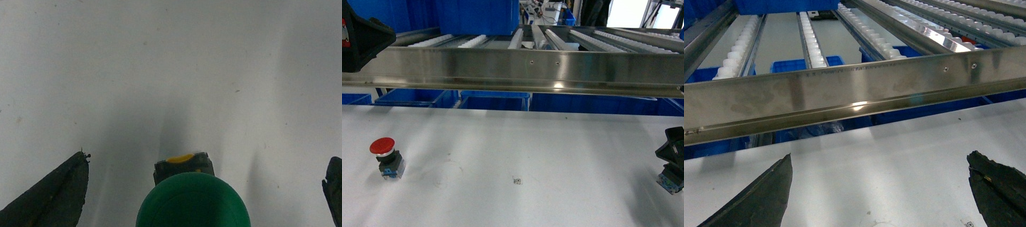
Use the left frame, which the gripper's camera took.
> Estimate the straight-line distance from the gripper tips to the green button at (193, 220). Give it in centimetres. Roughly is fine. Digits only.
2
